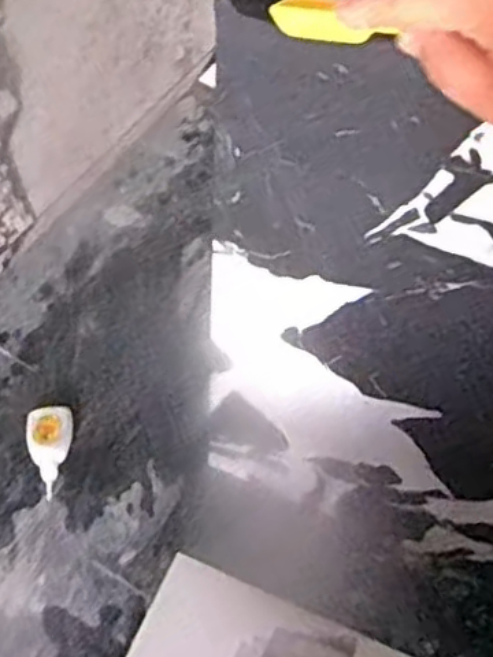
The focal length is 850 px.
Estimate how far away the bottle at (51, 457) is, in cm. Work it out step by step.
Edges: (49, 406), (49, 498)
Real span ≈ 8.9 cm
Span in pixels = 498 - 406 = 92 px
Distance = focal length × real span / span in pixels = 850 × 8.9 / 92 = 82.2 cm
